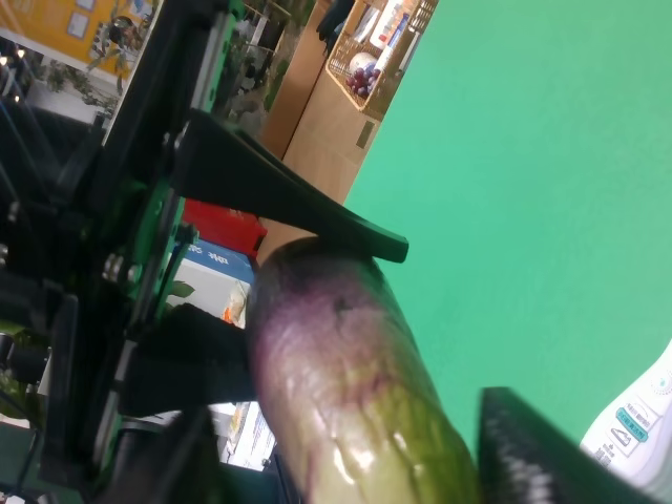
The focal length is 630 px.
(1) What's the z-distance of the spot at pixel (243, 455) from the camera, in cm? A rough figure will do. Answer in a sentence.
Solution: The spot at pixel (243, 455) sits 130 centimetres from the camera.
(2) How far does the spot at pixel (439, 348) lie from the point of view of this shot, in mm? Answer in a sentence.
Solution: Along the camera's viewing axis, the spot at pixel (439, 348) is 487 millimetres out.
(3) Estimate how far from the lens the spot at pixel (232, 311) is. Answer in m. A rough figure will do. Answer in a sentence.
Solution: The spot at pixel (232, 311) lies at roughly 1.62 metres from the camera.
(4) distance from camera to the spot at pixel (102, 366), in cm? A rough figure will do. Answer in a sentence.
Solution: Relative to the camera, the spot at pixel (102, 366) sits at a depth of 20 centimetres.
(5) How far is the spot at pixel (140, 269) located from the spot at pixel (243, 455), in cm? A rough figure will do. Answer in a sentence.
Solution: Measured in 3D, the distance from the spot at pixel (140, 269) to the spot at pixel (243, 455) is 118 centimetres.
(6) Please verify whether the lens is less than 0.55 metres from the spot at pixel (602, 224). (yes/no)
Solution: yes
